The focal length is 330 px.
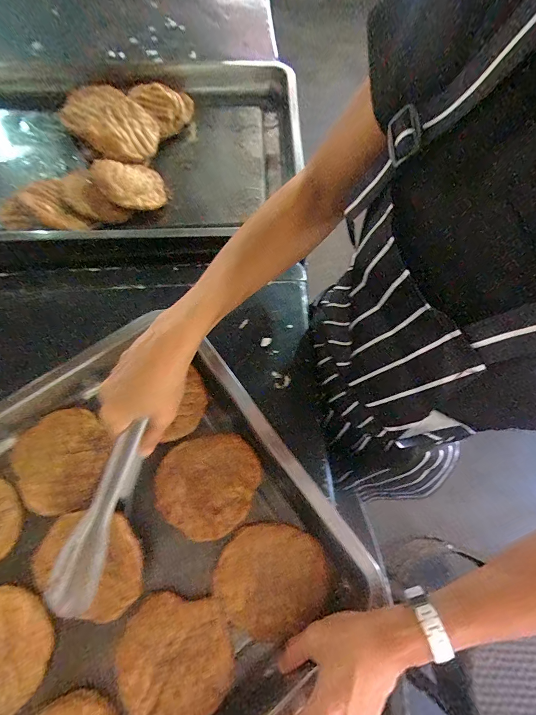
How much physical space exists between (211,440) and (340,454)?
0.510ft

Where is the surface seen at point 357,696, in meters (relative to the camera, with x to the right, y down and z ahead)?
(0.069, 0.262, 0.254)

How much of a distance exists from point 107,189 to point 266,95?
0.354 metres

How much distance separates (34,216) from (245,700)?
2.055ft

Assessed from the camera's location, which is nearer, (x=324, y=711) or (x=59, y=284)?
(x=324, y=711)

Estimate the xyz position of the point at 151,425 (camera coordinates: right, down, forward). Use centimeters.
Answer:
(-10.7, 6.3, 30.3)

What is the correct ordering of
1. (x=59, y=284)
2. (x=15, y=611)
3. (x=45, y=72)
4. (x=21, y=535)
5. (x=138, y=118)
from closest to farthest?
1. (x=15, y=611)
2. (x=21, y=535)
3. (x=59, y=284)
4. (x=138, y=118)
5. (x=45, y=72)

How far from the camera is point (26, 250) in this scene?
1.458 feet

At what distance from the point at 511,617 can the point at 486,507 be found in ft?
3.697

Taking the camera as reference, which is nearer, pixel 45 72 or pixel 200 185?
pixel 200 185

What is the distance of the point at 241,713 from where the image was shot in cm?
28.7

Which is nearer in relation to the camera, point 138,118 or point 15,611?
point 15,611

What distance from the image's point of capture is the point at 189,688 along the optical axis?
295mm

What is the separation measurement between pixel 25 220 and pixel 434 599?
2.207ft

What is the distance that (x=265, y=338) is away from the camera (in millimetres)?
438

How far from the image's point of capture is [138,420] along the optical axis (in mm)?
299

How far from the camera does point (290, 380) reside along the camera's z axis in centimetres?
42.1

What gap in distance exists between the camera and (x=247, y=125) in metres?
0.603

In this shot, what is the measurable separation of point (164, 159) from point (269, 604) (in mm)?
640

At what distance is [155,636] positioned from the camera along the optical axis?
1.009 feet

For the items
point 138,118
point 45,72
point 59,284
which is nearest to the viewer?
point 59,284

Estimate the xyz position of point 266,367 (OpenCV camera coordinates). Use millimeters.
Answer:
(-2, 14, 423)

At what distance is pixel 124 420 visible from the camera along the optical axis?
292mm
